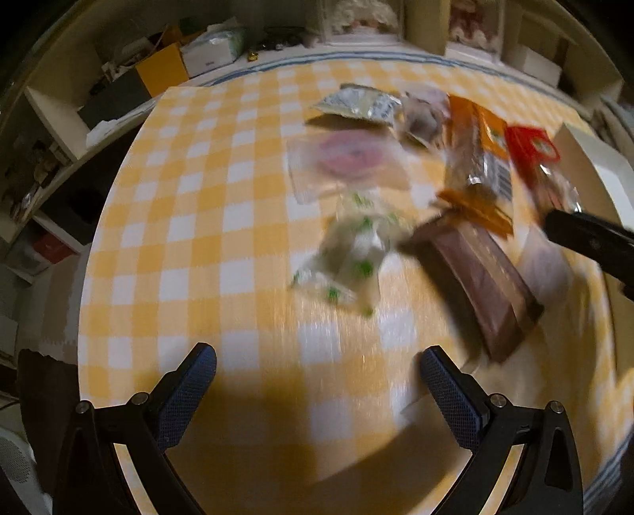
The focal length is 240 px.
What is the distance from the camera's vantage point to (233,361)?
108 millimetres

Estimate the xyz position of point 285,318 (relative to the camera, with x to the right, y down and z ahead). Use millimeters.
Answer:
(-14, 19, 113)

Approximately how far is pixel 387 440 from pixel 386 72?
27.2 cm

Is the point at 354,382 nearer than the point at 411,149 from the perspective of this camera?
Yes

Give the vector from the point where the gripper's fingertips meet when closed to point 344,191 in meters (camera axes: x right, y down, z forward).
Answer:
(0.015, -0.081, 0.001)

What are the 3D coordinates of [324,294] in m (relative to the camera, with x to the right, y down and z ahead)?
(0.004, 0.008, 0.115)

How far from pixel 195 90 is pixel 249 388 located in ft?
0.88

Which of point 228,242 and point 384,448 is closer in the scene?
point 384,448

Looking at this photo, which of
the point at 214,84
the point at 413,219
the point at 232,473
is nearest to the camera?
the point at 232,473

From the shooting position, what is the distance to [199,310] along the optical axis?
11.7 centimetres

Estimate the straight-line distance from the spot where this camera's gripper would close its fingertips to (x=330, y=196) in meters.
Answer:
0.08

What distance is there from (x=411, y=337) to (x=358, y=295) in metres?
0.03

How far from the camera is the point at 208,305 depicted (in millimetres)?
118

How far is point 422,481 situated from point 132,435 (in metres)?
0.12

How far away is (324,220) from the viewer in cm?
12.7

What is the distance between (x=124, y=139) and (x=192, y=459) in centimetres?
40.1

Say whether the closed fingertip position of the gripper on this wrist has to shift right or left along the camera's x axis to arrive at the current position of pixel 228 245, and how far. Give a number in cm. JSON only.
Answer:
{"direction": "left", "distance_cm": 4.5}

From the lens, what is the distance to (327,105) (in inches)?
5.77

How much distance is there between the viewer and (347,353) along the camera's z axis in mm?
107

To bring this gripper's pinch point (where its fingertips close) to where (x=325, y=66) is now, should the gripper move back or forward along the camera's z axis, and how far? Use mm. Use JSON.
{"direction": "forward", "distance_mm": 46}

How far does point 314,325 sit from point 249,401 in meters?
0.05

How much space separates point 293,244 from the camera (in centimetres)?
12.4

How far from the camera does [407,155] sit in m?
0.14

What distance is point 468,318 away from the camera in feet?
0.35

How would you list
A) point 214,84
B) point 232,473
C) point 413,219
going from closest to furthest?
point 232,473 < point 413,219 < point 214,84

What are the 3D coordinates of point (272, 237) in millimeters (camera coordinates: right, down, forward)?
(-22, -20, 126)

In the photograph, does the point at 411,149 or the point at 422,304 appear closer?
the point at 422,304
